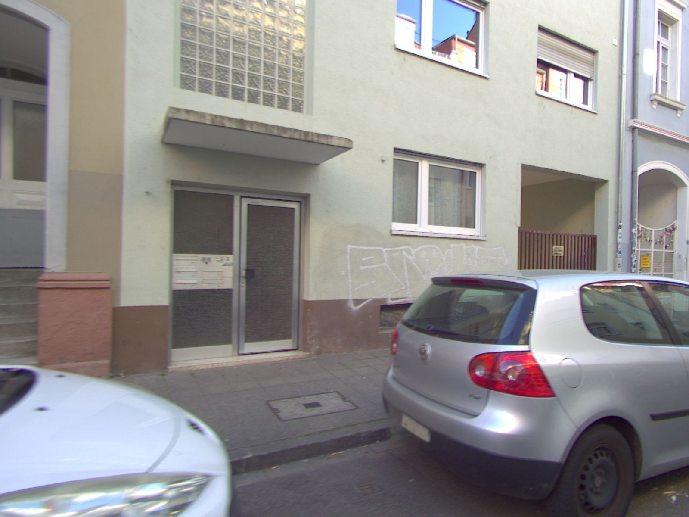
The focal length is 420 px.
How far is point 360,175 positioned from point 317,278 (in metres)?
1.59

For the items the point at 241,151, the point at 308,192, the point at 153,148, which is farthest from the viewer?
the point at 308,192

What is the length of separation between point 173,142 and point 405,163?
12.0ft

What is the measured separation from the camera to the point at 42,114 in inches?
180

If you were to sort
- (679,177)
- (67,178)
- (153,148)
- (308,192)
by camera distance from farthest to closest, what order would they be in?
1. (679,177)
2. (308,192)
3. (153,148)
4. (67,178)

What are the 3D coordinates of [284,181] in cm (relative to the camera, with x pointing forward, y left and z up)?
(575, 80, 100)

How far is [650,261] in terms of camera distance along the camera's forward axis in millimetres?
11478

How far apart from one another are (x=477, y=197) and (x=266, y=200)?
3.87 m

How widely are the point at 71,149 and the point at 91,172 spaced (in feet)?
0.89

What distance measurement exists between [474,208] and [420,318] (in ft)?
15.8

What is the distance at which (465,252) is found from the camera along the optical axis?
23.8 feet

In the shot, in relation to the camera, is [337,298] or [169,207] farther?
[337,298]

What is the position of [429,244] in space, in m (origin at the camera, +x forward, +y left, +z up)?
(6.88, -1.41, 0.22)

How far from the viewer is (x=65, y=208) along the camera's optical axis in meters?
4.65

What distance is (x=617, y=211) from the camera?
9280mm

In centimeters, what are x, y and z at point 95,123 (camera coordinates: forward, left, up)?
(481, 272, 142)

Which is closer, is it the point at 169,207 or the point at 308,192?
the point at 169,207

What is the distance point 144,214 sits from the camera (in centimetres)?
498

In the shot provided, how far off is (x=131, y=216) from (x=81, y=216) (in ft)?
1.53

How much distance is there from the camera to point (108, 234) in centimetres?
481

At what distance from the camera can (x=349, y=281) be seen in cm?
625

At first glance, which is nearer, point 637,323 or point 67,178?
point 637,323

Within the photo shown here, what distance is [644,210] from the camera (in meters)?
11.7
